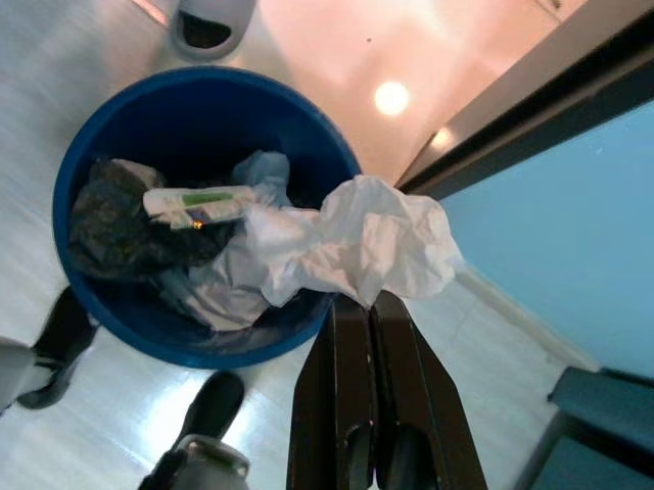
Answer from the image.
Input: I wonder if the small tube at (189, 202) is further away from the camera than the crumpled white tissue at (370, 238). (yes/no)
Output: yes
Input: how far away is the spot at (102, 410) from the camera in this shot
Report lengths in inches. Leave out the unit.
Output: 22.9
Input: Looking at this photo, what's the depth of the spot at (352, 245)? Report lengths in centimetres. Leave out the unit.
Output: 10.9
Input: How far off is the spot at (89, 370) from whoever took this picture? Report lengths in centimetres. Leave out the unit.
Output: 58.4
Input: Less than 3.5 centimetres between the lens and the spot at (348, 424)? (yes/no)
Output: no
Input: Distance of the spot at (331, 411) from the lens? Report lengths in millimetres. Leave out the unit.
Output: 68
